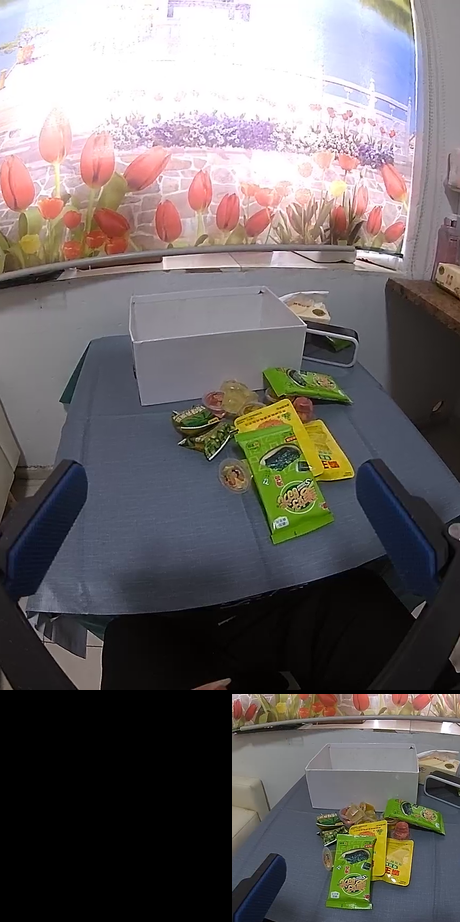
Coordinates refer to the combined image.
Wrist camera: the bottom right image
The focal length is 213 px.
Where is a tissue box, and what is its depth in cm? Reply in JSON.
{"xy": [439, 764], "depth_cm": 62.7}
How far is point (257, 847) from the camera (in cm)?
44.7
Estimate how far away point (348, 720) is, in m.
0.859
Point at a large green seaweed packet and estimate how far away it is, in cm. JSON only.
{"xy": [354, 871], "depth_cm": 36.4}
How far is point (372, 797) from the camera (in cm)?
54.2
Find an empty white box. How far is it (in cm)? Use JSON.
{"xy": [362, 776], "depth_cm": 51.1}
